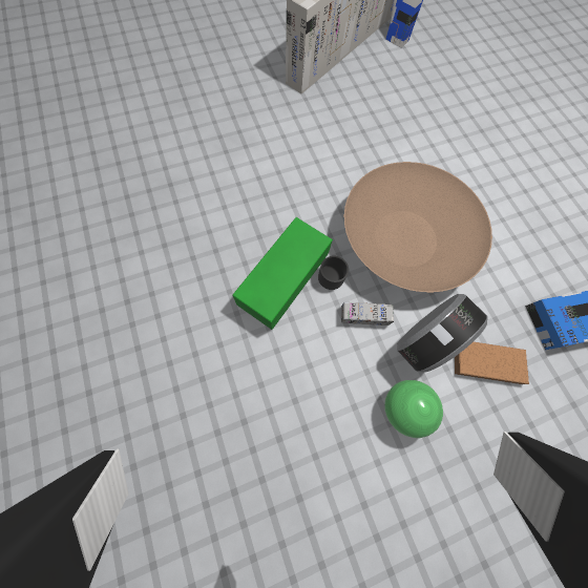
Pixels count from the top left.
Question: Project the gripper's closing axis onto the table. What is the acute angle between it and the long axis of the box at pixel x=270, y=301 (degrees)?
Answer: 53

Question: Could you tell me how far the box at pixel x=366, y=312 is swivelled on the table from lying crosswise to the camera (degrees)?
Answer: 3

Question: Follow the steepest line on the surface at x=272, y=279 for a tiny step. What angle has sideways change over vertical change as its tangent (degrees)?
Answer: 90

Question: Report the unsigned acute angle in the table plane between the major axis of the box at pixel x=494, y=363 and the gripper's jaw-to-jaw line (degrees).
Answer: 11

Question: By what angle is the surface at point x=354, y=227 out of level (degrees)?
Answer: 41

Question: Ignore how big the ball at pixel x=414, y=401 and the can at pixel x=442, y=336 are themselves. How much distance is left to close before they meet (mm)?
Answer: 9

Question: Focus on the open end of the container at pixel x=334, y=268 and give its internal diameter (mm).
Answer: 28

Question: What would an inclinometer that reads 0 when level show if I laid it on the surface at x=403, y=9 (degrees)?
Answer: 90

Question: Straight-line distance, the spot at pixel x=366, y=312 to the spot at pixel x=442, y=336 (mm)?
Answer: 86

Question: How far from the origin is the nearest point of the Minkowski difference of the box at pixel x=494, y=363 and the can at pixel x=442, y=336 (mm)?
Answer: 8

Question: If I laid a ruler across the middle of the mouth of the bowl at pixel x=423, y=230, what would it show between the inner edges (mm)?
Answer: 165

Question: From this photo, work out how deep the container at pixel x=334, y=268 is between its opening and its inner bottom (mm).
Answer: 20

